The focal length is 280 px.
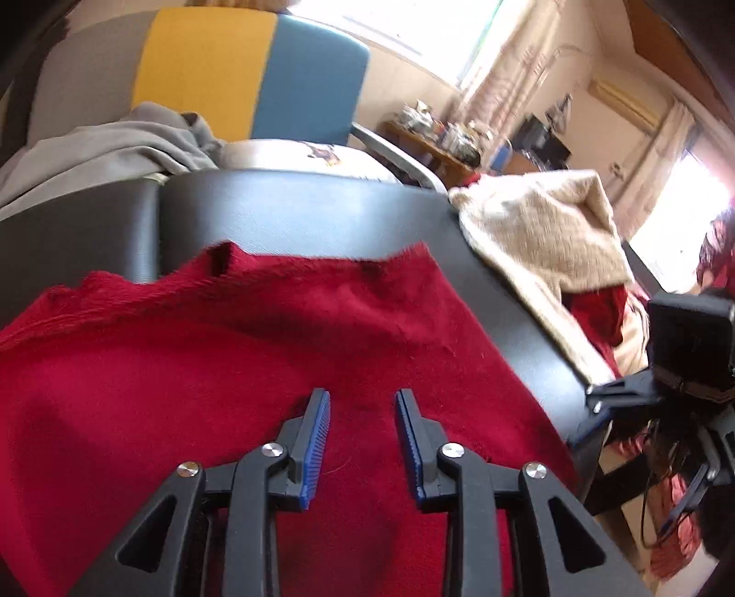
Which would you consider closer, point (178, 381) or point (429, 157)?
point (178, 381)

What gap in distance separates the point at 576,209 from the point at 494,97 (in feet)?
4.178

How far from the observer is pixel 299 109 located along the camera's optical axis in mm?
717

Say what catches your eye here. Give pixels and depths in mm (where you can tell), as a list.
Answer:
- dark grey table (294, 211): 309 mm
- red knit garment (257, 349): 148 mm
- grey garment (115, 143)
- cream knit garment (542, 248): 413 mm
- cluttered desk (441, 143): 1142 mm

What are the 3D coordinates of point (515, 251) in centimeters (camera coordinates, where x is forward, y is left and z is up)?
(43.3, -26.7, 12.0)

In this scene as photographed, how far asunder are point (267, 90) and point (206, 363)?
2.904 ft

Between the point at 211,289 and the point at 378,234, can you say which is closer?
the point at 211,289

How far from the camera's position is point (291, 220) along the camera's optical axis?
29.5 centimetres

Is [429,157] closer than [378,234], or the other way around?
[378,234]

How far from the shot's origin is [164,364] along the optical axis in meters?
0.125

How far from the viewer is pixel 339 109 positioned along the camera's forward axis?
2.617 feet

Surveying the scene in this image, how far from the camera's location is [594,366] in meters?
0.336

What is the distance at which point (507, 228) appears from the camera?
43.9 cm

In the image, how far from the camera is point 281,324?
15.5 centimetres

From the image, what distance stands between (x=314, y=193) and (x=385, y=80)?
120.9cm

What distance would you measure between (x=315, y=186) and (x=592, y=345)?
22.22 inches

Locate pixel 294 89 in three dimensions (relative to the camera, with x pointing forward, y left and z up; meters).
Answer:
(0.660, 0.213, 0.729)

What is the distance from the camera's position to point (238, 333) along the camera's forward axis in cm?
15.0
